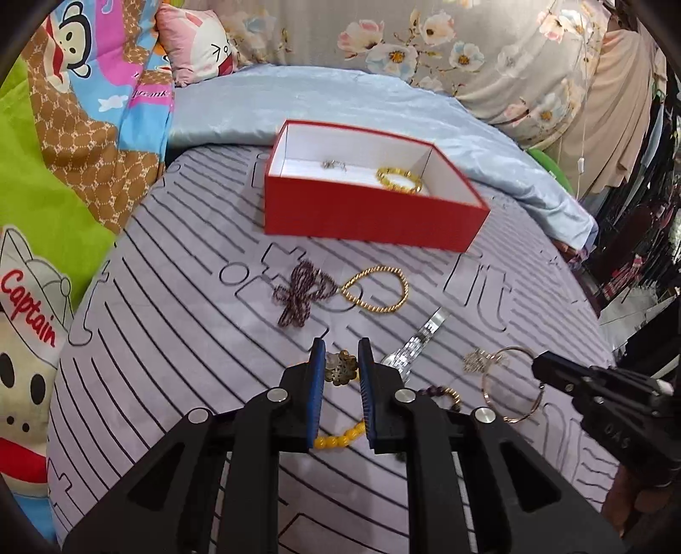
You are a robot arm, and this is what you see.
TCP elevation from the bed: 53 millimetres
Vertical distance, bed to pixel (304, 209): 33 millimetres
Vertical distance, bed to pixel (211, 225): 0 millimetres
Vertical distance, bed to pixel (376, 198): 54 millimetres
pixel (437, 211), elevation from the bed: 51 millimetres
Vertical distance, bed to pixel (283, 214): 25 millimetres
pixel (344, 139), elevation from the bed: 37 millimetres
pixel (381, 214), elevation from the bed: 37 millimetres
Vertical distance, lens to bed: 174 millimetres
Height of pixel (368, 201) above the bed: 50 millimetres
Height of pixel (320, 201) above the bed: 44 millimetres
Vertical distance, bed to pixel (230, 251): 0 millimetres
